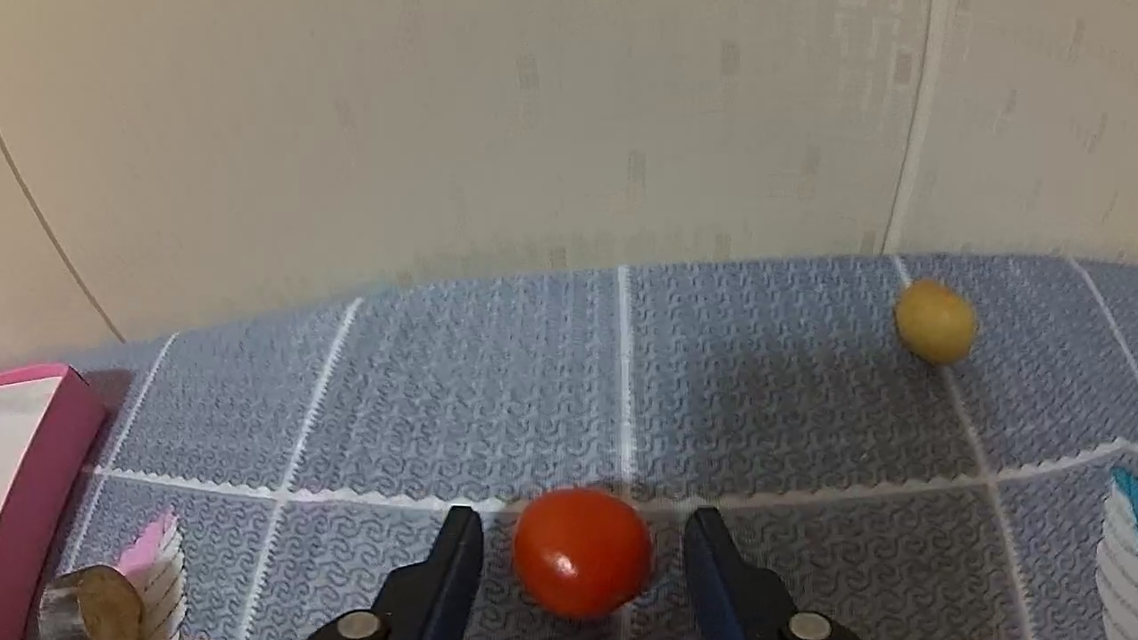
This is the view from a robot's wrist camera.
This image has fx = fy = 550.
**Give your best guess for how wide the red tomato is.**
1.1 inches

**How far from the camera would you say the pale yellow round fruit is?**
5.5 inches

**How far does the blue-grey patterned cloth lie from the point of view of this shot?**
4.8 inches

